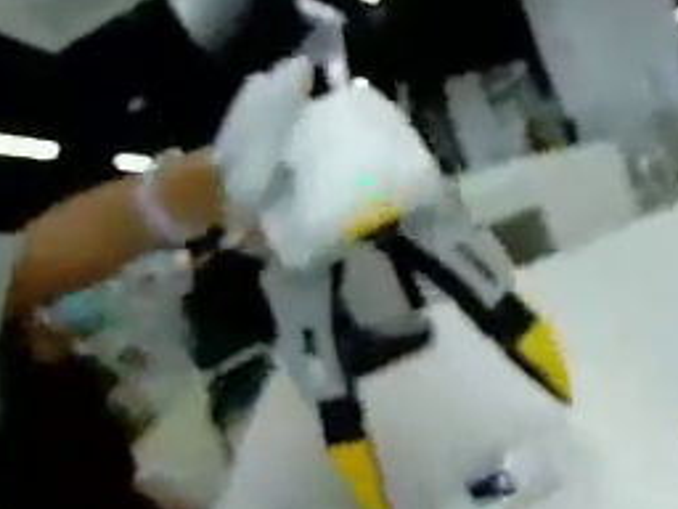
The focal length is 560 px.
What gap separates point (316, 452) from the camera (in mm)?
380

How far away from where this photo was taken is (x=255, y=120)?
7.81 inches

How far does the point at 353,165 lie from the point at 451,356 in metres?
0.287

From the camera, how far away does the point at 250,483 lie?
37.6cm

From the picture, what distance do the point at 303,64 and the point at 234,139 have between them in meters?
0.037

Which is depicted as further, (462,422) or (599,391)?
(462,422)

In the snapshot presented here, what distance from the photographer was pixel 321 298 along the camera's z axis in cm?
25.0

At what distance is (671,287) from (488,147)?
4.688m

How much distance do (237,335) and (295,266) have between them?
1.784 metres

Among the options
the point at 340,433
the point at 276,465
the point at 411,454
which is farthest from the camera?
the point at 276,465

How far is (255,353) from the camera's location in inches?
76.25

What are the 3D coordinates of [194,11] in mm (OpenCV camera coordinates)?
(-323, -483, 1056)

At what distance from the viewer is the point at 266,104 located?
0.648 ft

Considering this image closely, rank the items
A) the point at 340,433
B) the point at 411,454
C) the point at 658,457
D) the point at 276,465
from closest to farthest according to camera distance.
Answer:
the point at 658,457 < the point at 340,433 < the point at 411,454 < the point at 276,465

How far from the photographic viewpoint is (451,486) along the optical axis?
0.839ft

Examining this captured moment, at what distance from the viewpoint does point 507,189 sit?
202.5cm

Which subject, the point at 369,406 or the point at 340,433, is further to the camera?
the point at 369,406

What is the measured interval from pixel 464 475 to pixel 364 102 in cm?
18.2

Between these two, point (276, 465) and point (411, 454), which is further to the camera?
point (276, 465)

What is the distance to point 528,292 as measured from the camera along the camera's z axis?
52.6 centimetres

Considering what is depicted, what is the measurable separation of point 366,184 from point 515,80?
4.968 metres

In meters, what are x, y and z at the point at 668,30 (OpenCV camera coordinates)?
(2.451, -1.853, 3.630)

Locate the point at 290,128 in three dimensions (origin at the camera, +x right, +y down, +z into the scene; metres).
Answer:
(-0.019, -0.045, 0.201)
